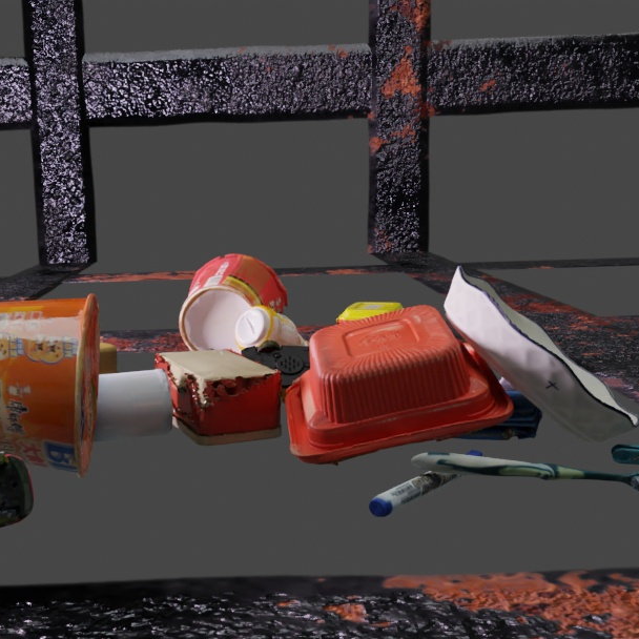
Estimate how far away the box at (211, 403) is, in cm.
94.4
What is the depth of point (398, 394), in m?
0.800
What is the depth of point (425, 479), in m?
0.715
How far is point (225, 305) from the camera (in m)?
1.217
